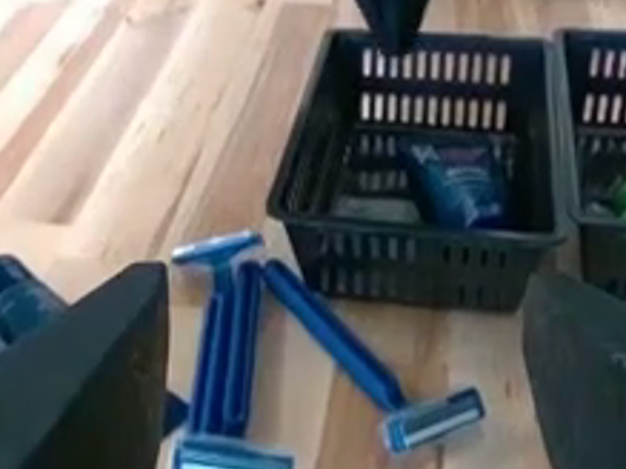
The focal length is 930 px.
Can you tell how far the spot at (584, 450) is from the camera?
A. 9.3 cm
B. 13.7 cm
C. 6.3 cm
A.
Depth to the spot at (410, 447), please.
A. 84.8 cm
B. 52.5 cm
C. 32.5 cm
C.
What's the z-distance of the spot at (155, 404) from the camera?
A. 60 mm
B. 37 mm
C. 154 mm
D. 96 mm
D.
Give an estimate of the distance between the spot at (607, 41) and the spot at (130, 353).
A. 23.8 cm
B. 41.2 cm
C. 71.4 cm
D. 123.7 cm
B.
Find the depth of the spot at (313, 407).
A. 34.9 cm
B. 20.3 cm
A.
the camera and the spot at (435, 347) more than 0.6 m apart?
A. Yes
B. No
B.
